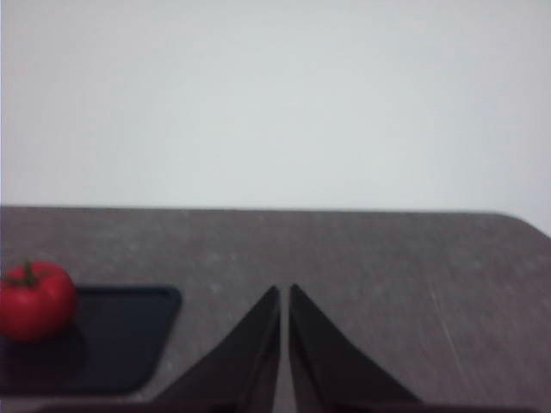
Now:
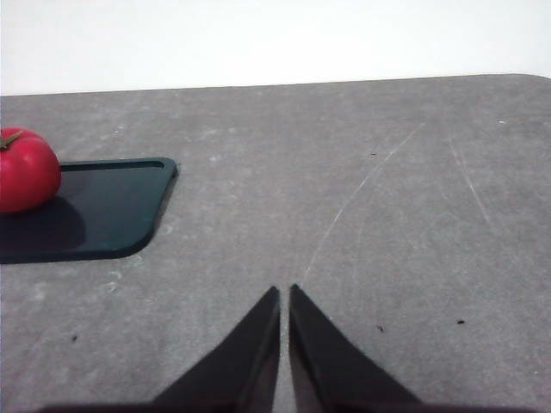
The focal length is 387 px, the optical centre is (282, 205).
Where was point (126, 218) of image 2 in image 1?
[131, 351]
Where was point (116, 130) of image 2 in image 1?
[128, 250]
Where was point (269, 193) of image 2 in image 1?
hidden
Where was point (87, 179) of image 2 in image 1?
[98, 305]
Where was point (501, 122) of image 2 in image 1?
[476, 265]
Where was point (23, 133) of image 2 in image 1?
[50, 268]
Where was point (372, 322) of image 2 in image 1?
out of view
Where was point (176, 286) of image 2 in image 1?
out of view
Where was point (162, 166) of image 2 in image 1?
[167, 297]
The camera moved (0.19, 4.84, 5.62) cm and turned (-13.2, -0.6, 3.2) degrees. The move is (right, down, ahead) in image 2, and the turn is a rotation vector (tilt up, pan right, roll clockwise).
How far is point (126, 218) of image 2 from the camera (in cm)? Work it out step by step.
Match in image 1: (131, 351)
Lens distortion: small
Corrected for the turn = (131, 351) rotated by (13.2, 0.6, -3.2) degrees = (150, 263)
Shift in y = 263 - 218 = 45 px
Pixels from centre = 263 - 205 = 58 px
Depth = (focal length · move down - pixels from centre · move ahead) / shift = (387 · 4.84 - 58 · 5.62) / 45 = (1873.08 - 325.96) / 45 = 1547.12 / 45 = 34.4 cm
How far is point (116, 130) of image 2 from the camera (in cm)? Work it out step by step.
Match in image 1: (128, 250)
Lens distortion: small
Corrected for the turn = (128, 250) rotated by (13.2, 0.6, -3.2) degrees = (133, 169)
Shift in y = 169 - 130 = 39 px
Pixels from centre = 169 - 205 = -36 px
Depth = (focal length · move down - pixels from centre · move ahead) / shift = (387 · 4.84 - (-36) · 5.62) / 39 = (1873.08 - (-202.32)) / 39 = 2075.4 / 39 = 53.2 cm
